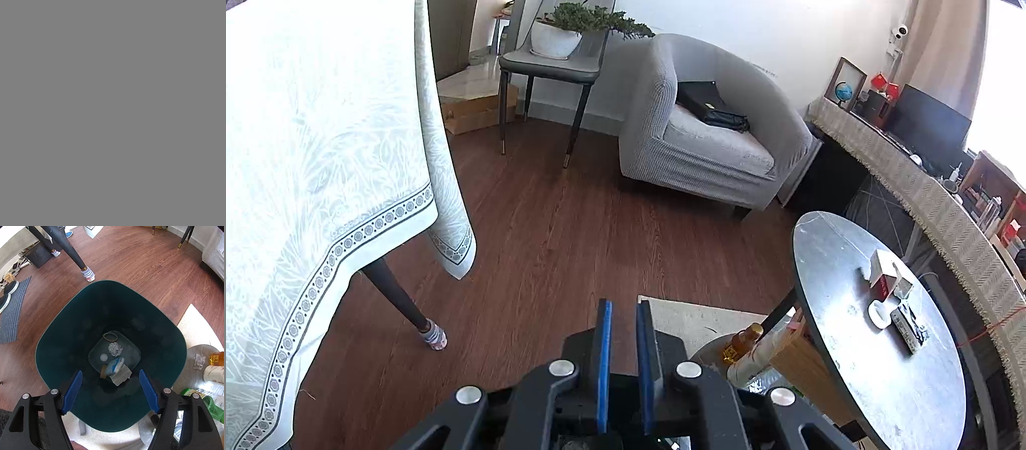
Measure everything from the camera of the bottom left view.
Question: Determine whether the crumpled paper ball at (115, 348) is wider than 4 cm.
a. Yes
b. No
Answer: a

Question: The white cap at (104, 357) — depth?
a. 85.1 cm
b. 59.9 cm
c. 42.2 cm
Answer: c

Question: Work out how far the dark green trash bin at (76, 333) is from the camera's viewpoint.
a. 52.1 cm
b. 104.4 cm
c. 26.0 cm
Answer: c

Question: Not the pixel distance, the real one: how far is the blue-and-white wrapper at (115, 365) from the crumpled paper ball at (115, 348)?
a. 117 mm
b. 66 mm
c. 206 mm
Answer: b

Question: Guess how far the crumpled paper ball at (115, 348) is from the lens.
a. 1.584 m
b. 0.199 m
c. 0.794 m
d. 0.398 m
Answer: d

